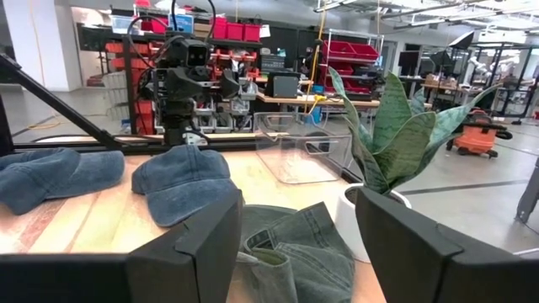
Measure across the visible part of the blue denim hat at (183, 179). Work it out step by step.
Actual size ≈ 14.7 cm
Opposite edges: (147, 199), (224, 159)
Size in pixels = √((224 - 147)² + (199 - 159)²) = 87 px
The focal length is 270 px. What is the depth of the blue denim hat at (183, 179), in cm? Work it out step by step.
Distance from the camera = focal length × actual size / size in pixels = 270 × 14.7 / 87 = 45.6 cm
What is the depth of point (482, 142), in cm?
363.8
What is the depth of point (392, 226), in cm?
7.8
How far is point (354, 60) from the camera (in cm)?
509.3
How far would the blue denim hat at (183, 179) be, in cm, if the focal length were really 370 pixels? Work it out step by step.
Distance from the camera = focal length × actual size / size in pixels = 370 × 14.7 / 87 = 62.5 cm
